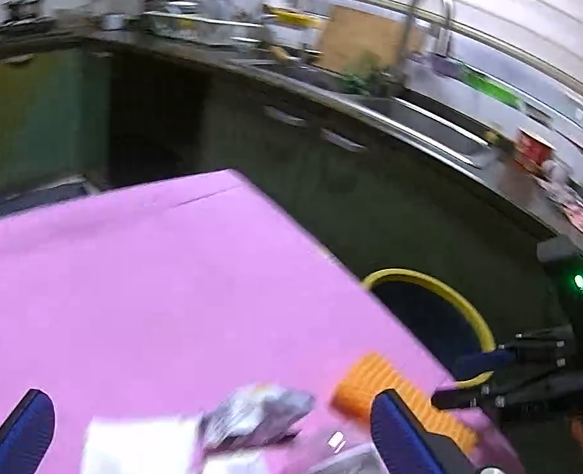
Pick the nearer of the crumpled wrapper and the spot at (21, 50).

The crumpled wrapper is closer.

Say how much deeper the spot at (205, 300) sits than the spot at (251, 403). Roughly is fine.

130 mm farther.

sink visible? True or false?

True.

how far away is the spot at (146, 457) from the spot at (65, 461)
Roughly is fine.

I get 73 mm.

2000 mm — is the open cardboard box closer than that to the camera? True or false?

This photo doesn't show any open cardboard box.

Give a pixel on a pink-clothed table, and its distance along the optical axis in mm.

(117, 281), 377 mm

